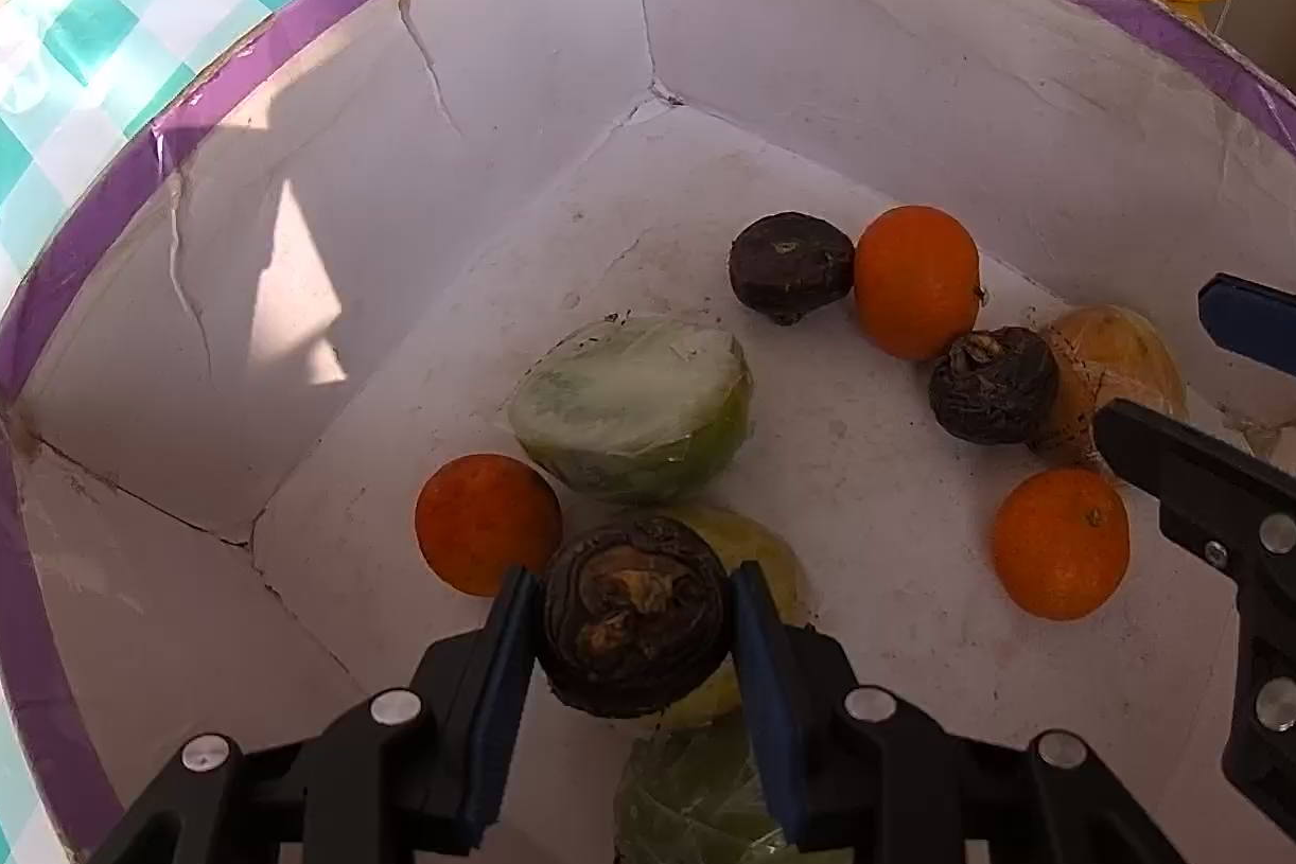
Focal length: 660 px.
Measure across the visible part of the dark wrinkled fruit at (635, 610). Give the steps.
Actual size ≈ 3.7 cm
Edges: (635, 517), (635, 718)
Size in pixels = 718 − 517 = 201 px
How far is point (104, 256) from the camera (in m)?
0.112
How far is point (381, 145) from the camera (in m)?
0.172
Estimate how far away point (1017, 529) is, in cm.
14.4
